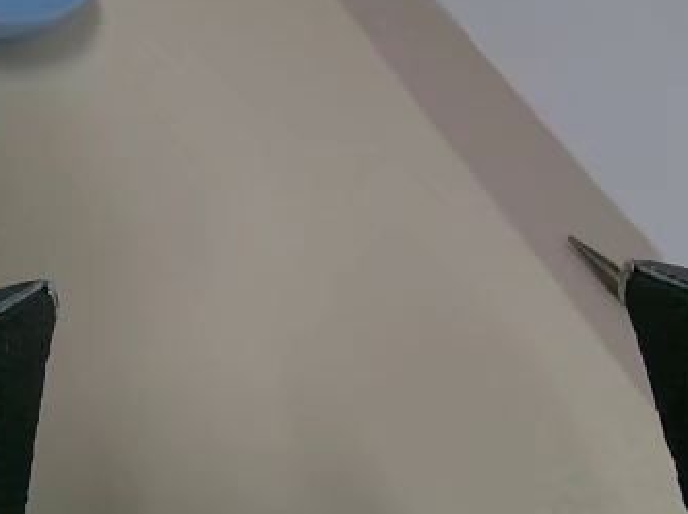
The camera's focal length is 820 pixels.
Question: The spot at pixel (684, 376) is it farther from camera than the spot at pixel (441, 21)?
Answer: no

Question: Tell me the distance from the viewpoint to the spot at pixel (102, 25). Round it. Say it as you would aloud.
Answer: forty-one centimetres

Question: Camera-to-spot at pixel (467, 205) range? Round it. Say it as you would aloud.
Answer: fifty-one centimetres

Question: How far away from the viewer does the spot at pixel (674, 451) sit? Round it. Say it as you would aloud.
Answer: ten centimetres

Question: Looking at this photo, what's the depth of the spot at pixel (684, 424)? Round it. Say it as you would aloud.
Answer: nine centimetres

